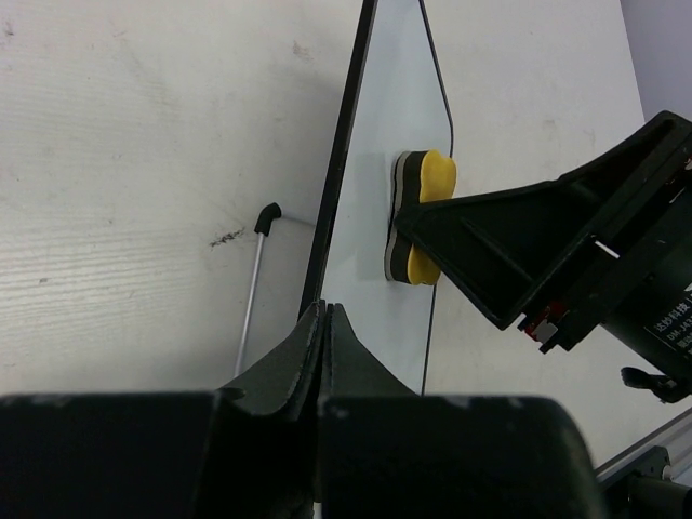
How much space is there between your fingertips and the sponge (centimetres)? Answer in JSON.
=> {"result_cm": 10}
